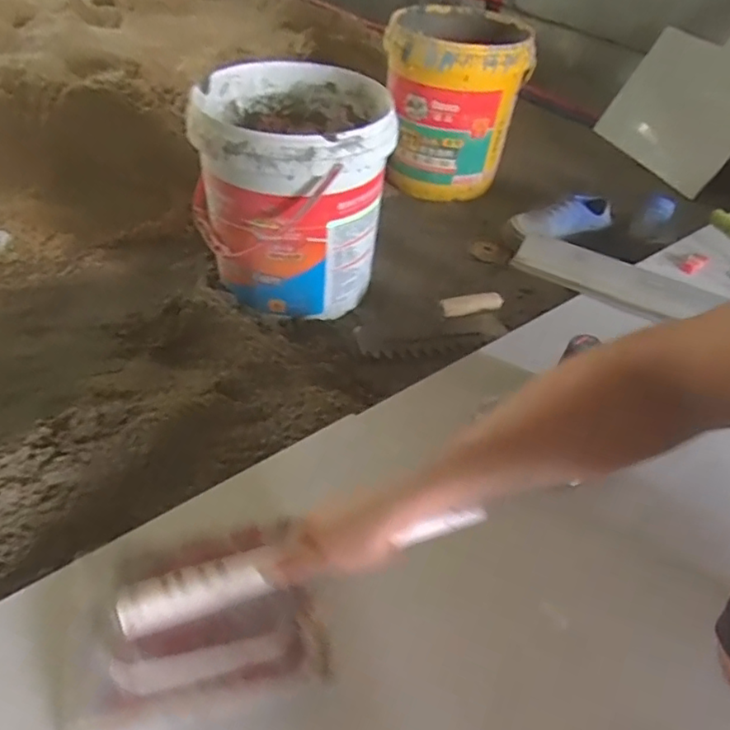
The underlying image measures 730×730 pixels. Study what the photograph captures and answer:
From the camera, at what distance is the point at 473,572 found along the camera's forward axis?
60.4 cm

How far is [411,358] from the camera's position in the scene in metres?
0.990

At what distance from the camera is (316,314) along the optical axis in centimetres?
102.5

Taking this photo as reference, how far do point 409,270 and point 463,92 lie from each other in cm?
40.8

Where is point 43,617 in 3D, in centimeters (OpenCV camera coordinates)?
(-28.5, 22.4, 52.2)

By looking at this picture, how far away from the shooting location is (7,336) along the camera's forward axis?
3.166 feet

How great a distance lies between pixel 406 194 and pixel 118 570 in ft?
3.645

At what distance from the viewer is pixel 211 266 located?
3.617ft

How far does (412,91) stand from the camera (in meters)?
1.250

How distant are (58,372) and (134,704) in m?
0.596

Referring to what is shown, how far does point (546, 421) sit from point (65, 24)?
160.1 cm

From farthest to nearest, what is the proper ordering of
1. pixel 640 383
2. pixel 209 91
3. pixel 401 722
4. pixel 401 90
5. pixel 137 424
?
pixel 401 90
pixel 209 91
pixel 137 424
pixel 401 722
pixel 640 383

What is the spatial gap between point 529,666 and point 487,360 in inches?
16.12

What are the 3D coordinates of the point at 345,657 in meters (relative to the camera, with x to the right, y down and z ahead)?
(-0.019, 0.281, 0.568)

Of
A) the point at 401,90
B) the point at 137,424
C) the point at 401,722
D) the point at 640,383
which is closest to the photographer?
the point at 640,383

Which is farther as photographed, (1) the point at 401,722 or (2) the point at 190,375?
(2) the point at 190,375

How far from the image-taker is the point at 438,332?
41.54 inches

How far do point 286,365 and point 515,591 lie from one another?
441 mm

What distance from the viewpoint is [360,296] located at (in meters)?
1.072

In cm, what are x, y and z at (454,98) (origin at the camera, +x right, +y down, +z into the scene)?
(18.8, -56.2, 124.9)

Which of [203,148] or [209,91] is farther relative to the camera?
[209,91]

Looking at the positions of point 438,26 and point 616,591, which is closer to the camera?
point 616,591

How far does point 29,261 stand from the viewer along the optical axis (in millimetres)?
1091
